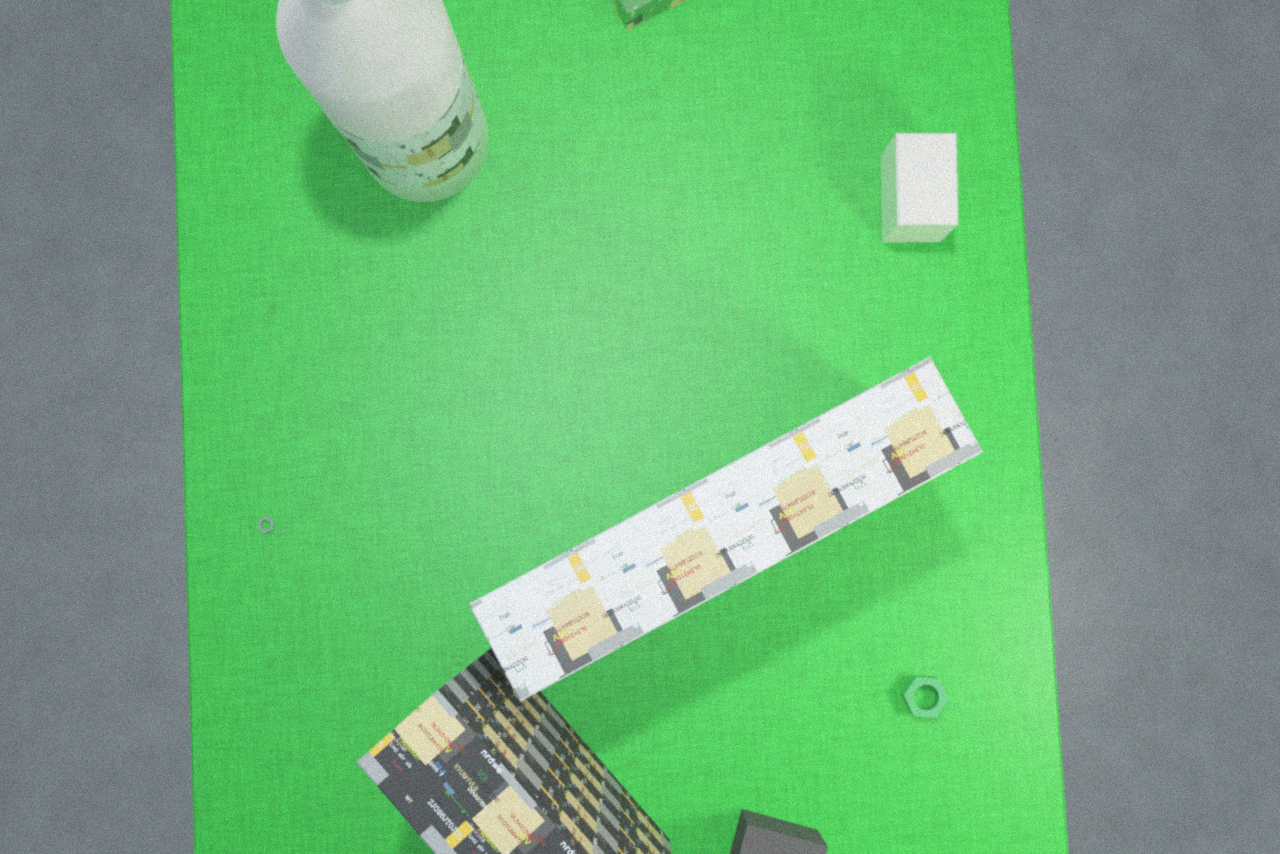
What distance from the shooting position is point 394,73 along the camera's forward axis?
29.62 inches

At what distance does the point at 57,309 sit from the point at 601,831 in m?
1.349

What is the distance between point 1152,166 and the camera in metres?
1.865

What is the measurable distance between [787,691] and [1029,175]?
3.601 ft

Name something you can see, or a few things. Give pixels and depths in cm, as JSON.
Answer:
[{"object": "block", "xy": [919, 187], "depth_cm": 93.5}]

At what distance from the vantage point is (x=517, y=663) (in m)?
0.775

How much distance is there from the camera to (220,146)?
0.997 meters

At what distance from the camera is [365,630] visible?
38.34 inches

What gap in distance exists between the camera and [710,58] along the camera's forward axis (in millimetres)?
1002

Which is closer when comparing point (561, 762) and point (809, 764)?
point (561, 762)

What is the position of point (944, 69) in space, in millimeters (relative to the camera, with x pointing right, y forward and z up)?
(209, 1001, 245)

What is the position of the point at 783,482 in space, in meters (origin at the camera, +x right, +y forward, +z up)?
(0.077, 0.782, -0.030)

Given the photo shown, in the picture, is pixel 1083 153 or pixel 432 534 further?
pixel 1083 153

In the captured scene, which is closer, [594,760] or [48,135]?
[594,760]

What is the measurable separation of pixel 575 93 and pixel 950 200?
0.265 m

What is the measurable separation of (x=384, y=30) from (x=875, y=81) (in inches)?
15.67

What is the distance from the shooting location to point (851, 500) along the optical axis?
2.562 ft

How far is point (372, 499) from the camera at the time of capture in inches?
38.58
